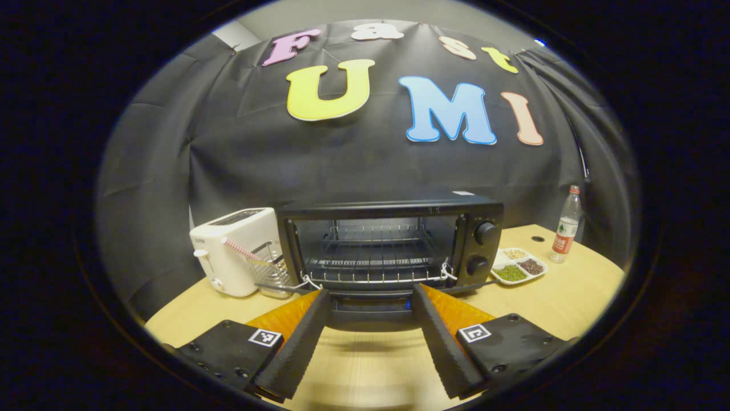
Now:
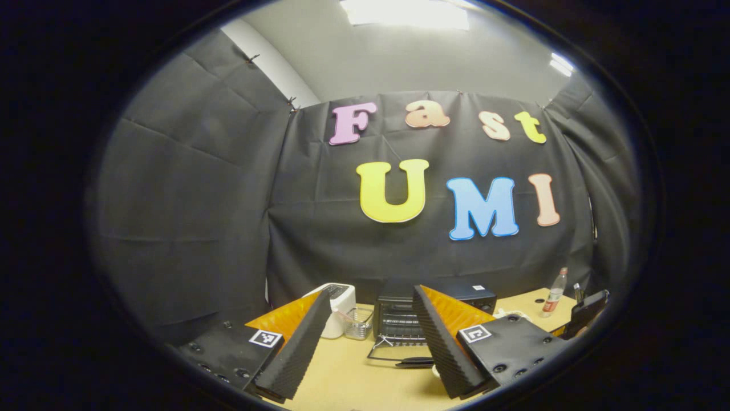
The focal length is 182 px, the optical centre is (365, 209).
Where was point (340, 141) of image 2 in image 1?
[274, 61]
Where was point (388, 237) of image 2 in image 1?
[323, 140]
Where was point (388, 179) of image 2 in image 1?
[323, 79]
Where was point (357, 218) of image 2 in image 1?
[283, 122]
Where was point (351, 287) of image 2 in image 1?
[268, 210]
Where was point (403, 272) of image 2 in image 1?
[345, 189]
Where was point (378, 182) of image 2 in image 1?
[311, 83]
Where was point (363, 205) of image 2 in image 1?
[290, 107]
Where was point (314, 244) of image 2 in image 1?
[235, 169]
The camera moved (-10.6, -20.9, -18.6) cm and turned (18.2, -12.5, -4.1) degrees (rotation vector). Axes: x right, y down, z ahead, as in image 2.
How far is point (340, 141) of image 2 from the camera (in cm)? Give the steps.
Match in image 1: (274, 61)
Lens distortion: too large to triangulate
Estimated depth ≈ 101.2 cm
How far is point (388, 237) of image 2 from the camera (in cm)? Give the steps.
Match in image 1: (323, 140)
Lens distortion: too large to triangulate
Estimated depth ≈ 80.6 cm
